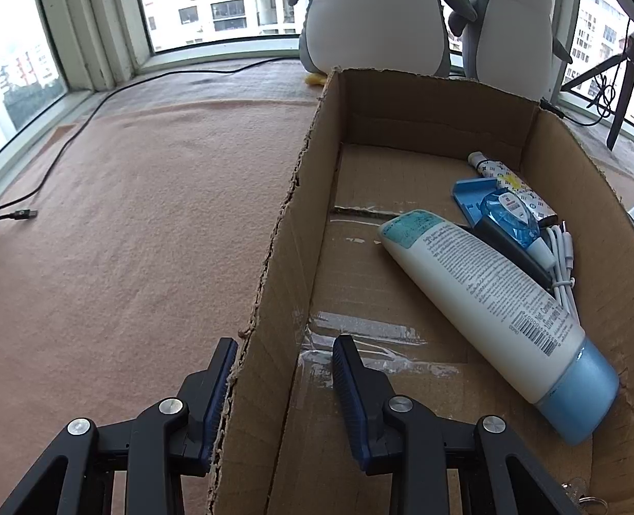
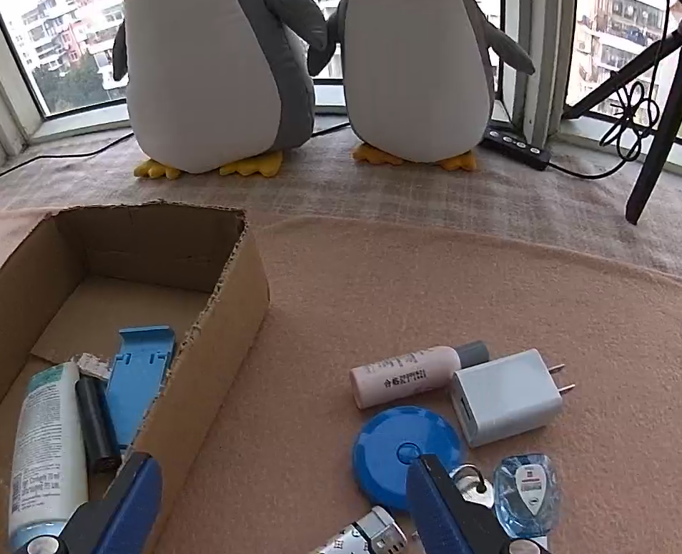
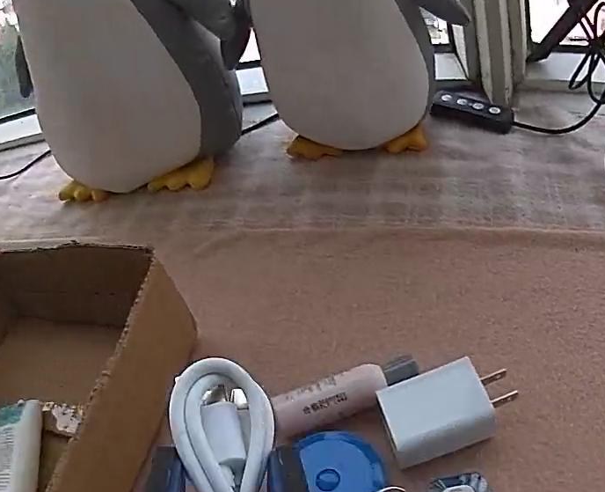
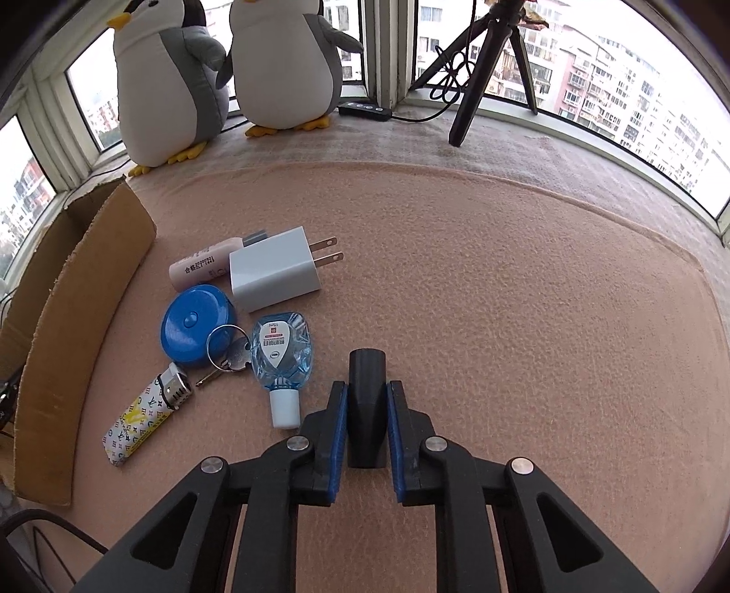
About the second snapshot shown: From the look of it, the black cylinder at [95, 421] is 0.187 m from the camera.
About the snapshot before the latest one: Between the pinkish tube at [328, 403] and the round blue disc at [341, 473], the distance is 0.035 m.
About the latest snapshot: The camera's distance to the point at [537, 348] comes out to 0.136 m.
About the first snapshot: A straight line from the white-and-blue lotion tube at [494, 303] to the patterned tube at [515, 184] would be 0.111 m long.
